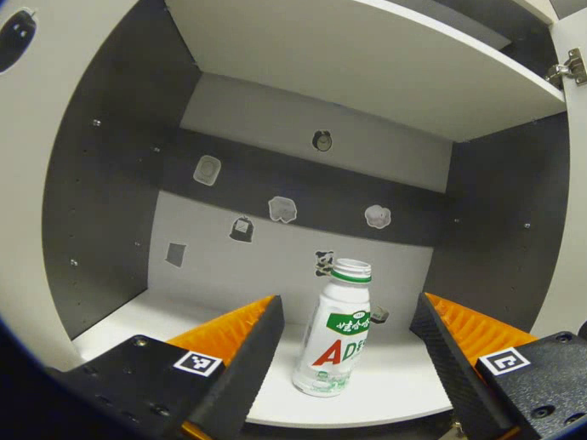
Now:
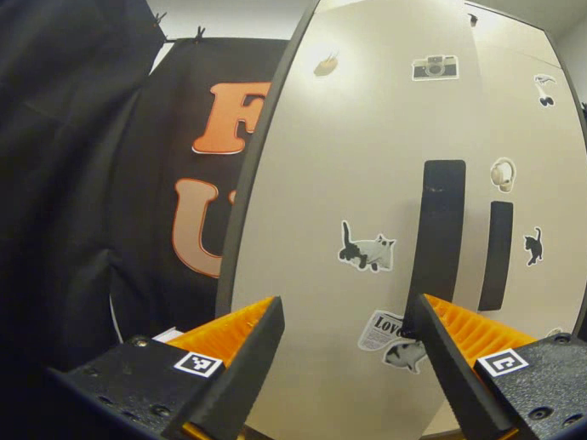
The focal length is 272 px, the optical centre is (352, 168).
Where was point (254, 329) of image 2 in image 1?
on the gripper
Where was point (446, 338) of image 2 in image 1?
on the gripper
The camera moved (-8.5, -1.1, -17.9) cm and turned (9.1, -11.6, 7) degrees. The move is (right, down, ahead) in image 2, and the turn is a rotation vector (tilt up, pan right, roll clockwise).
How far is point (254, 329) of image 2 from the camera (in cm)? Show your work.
In image 1: it moves with the camera, so can't triangulate
Estimated depth ≈ 10.2 cm
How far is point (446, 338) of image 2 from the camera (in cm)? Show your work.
In image 1: it moves with the camera, so can't triangulate
Estimated depth ≈ 9.3 cm
